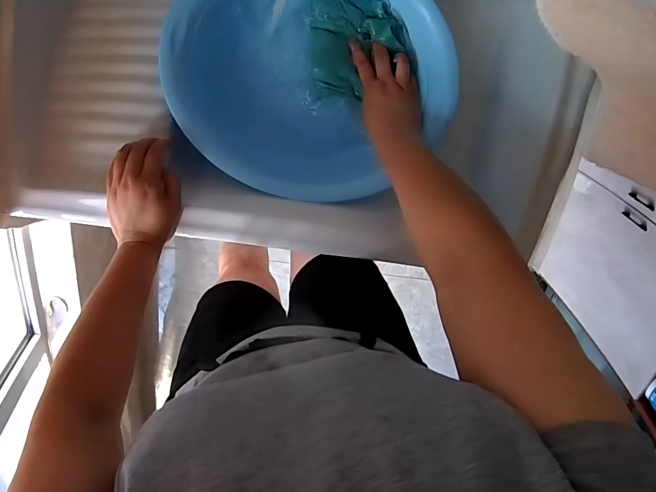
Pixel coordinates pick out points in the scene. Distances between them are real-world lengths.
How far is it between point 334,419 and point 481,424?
8.9 centimetres

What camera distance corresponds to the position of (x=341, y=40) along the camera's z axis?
55.9 centimetres

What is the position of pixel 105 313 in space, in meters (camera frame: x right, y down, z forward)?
(-0.222, 0.069, 0.377)

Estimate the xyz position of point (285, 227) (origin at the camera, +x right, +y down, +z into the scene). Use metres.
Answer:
(-0.053, -0.023, 0.530)

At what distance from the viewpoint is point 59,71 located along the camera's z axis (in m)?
0.445

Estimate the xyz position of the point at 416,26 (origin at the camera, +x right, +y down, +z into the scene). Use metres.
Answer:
(0.132, -0.296, 0.511)

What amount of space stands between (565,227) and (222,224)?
129.6 centimetres

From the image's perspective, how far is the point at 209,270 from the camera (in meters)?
1.385

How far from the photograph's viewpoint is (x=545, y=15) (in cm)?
22.5

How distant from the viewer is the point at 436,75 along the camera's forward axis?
1.736 ft

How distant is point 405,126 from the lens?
0.517m

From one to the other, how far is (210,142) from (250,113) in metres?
0.071

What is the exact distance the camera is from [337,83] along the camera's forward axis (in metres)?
0.573

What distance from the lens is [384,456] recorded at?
0.687 feet

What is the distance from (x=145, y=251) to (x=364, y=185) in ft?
1.091

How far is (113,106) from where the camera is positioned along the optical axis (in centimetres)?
49.3
